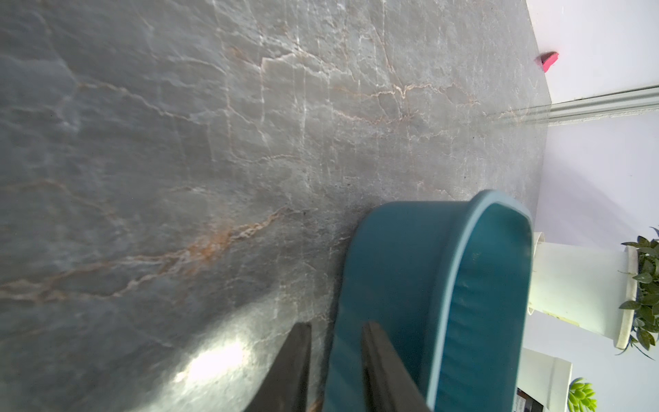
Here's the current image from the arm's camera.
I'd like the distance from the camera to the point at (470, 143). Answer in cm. 24.3 cm
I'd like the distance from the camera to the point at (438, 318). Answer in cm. 8.0 cm
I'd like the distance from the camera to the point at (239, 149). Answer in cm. 9.4 cm
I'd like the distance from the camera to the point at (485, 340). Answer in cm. 18.5 cm
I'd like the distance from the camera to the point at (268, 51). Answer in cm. 9.8 cm
